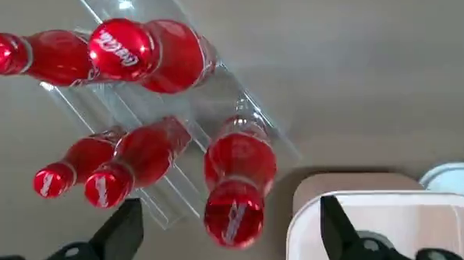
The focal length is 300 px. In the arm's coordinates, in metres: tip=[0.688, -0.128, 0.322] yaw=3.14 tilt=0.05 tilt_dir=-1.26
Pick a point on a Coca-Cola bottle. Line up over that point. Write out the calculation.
Coca-Cola bottle: pixel (234, 189)
Going straight down, the gripper lands at: (234, 198)
Gap right in the picture ≈ 0.002 m
Gap up in the picture ≈ 0.010 m
Picture right, in the arm's axes = (cos(yaw), sin(yaw)) = (cos(3.14), sin(3.14)) = (-1.000, 0.002)
Picture up, in the arm's axes = (-sin(yaw), cos(yaw)) = (-0.002, -1.000)
Move = gap right × picture right + gap up × picture up = 0.002 × (-1.000, 0.002) + 0.010 × (-0.002, -1.000) = (-0.002, -0.010) m
Target = tip + move = (0.688, -0.128) + (-0.002, -0.010) = (0.686, -0.138) m
Length of the move = √((-0.002)² + (-0.010)²) = 0.010 m
Lined up to begin with (within 0.02 m)? 0.010 < 0.02, so yes
